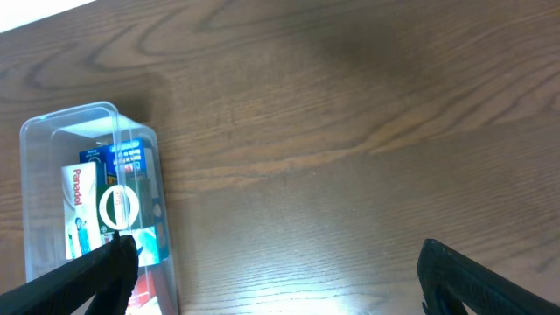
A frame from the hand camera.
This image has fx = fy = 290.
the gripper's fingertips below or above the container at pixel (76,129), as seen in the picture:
below
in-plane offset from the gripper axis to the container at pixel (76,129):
left: 27.6 centimeters / down: 5.6 centimeters
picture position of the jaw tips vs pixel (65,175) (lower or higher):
lower
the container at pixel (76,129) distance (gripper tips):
40.5 centimeters
